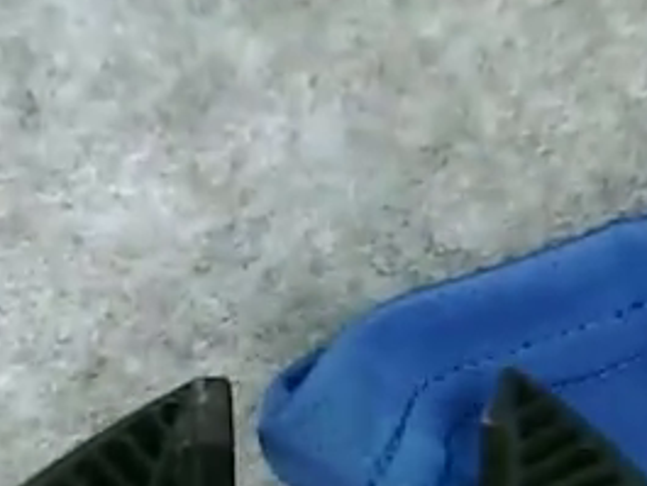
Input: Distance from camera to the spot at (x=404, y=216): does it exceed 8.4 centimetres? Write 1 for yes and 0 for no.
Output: 1
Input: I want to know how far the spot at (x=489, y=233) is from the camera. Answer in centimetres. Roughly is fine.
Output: Approx. 14 centimetres
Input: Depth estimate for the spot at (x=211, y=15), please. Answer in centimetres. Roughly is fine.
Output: Approx. 12 centimetres
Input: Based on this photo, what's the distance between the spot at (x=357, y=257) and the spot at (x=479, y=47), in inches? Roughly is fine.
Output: Approx. 1 inch
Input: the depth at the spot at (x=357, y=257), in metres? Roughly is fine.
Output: Approx. 0.14 metres
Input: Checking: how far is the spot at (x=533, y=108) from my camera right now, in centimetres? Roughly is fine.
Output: Approx. 13 centimetres
